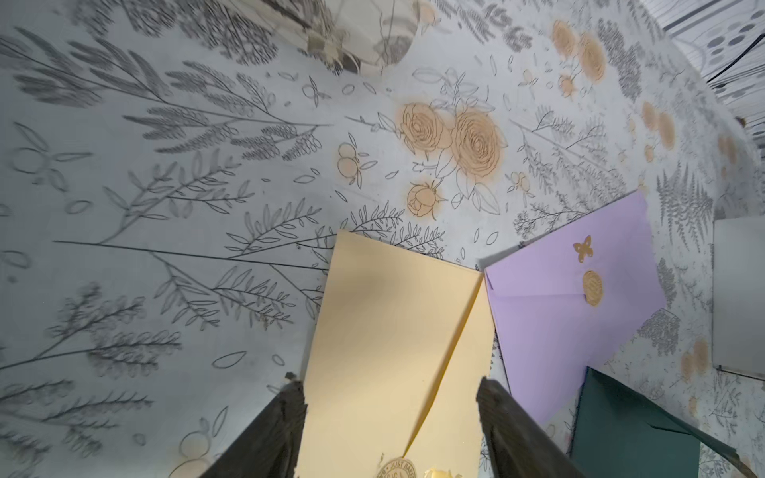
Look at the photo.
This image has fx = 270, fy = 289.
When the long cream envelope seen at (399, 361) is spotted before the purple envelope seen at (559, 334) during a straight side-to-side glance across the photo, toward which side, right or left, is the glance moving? right
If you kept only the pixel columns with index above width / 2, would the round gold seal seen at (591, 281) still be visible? yes
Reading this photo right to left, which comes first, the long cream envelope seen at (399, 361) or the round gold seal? the round gold seal
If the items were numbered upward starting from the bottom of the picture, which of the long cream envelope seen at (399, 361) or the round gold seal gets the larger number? the round gold seal
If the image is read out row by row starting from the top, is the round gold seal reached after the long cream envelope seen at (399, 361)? no
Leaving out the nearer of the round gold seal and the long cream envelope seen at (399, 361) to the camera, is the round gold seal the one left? yes
